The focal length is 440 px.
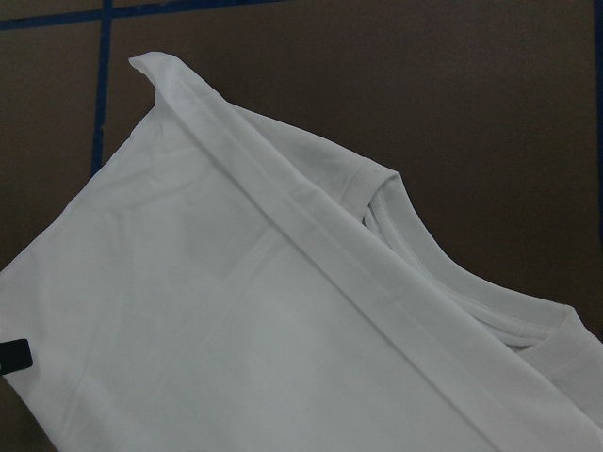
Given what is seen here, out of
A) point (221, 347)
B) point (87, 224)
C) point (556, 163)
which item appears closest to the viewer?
point (556, 163)

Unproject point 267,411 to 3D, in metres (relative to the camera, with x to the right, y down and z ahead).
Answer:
(-0.026, 0.137, 0.321)

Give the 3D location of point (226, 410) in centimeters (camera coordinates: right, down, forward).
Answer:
(-5.7, 13.9, 32.6)

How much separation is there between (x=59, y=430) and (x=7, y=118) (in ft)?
0.905

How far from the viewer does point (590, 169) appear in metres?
0.295

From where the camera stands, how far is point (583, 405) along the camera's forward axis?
11.08 inches

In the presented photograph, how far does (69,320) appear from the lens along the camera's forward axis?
0.357 meters

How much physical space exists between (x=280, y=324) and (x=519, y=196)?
0.193 metres

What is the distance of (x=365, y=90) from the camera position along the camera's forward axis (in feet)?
1.083

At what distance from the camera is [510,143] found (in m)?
0.307

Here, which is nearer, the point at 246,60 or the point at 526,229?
the point at 526,229

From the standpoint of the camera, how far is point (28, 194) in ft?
1.254

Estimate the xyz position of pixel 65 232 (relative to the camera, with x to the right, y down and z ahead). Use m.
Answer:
(-0.201, 0.006, 0.368)

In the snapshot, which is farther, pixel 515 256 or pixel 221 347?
pixel 221 347

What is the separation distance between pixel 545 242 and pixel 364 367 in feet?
0.499

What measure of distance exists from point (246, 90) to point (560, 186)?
9.49 inches

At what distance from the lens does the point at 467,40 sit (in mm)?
319

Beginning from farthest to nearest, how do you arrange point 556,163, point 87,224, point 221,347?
point 87,224
point 221,347
point 556,163

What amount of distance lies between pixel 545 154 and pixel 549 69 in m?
0.062

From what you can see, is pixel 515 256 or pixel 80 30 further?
pixel 80 30

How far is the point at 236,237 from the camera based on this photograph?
0.336 meters

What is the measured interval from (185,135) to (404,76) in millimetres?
177

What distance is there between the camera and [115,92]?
0.373 metres
